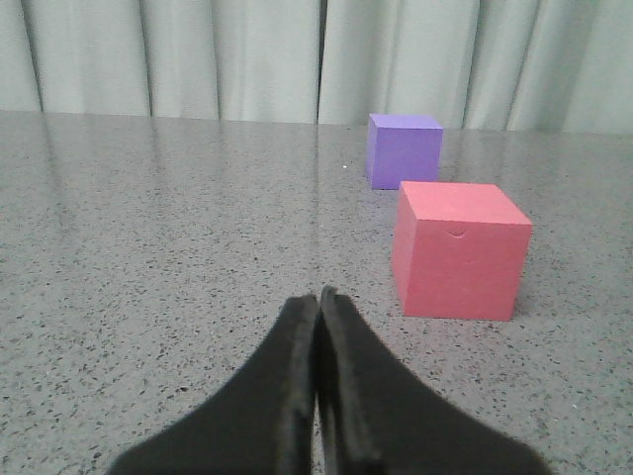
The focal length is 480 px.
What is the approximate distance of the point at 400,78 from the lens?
27.11 inches

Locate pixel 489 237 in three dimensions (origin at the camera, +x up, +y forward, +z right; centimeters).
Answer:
(-1.1, 25.0, 8.8)

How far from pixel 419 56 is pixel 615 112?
0.307 m

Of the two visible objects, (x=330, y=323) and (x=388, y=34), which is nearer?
(x=330, y=323)

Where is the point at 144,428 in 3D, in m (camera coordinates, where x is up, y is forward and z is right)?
(-0.084, 0.193, -0.068)

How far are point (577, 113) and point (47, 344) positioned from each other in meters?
0.736

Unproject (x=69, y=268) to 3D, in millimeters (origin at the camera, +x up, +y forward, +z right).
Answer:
(-33, 306, -155)

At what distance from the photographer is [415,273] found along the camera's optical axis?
10.25 inches

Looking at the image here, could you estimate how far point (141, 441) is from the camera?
0.185 meters

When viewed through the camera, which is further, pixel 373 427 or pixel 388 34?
pixel 388 34

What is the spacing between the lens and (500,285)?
10.28 inches

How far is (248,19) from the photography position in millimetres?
652

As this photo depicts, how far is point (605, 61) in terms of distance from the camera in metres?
0.690

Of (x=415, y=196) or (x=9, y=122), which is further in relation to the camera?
(x=9, y=122)

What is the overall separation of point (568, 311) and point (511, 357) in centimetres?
6.5

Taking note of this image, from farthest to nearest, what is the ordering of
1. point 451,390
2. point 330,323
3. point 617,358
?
point 617,358
point 451,390
point 330,323

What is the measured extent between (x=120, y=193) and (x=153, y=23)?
33.2 centimetres

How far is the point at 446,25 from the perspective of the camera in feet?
2.144

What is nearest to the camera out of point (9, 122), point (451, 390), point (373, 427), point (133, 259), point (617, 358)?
point (373, 427)

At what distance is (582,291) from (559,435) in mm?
131

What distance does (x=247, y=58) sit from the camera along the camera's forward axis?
67.3cm

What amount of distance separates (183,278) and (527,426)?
0.201m

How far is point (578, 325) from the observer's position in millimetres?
270
